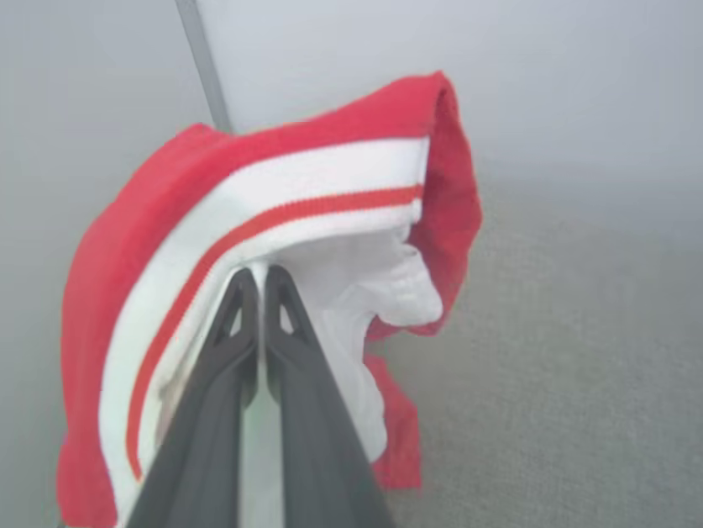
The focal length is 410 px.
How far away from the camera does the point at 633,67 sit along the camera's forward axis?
0.361 metres

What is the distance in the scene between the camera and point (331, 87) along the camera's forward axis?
0.468 metres

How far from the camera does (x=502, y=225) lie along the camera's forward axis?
35.0cm

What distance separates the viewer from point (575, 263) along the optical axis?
32.6 cm

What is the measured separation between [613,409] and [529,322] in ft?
0.211

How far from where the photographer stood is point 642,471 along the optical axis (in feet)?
0.784

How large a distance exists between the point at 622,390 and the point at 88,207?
43.9cm

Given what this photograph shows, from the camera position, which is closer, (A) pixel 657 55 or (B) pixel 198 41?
(A) pixel 657 55

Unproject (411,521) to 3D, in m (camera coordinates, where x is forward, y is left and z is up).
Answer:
(0.223, -0.030, -0.133)

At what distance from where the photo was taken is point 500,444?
0.807 ft

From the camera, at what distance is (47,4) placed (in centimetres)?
27.5

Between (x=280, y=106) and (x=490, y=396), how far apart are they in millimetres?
413

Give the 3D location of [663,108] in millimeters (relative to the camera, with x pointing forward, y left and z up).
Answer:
(380, -260, 130)

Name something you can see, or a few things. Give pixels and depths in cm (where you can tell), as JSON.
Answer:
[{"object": "grey vertical strip", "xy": [196, 45], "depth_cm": 44.1}, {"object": "garment", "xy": [284, 188]}]

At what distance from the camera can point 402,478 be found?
9.22 inches

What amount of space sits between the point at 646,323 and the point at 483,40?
0.261m

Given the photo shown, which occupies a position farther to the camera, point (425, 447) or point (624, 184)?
point (624, 184)

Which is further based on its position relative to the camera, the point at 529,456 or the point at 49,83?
the point at 49,83
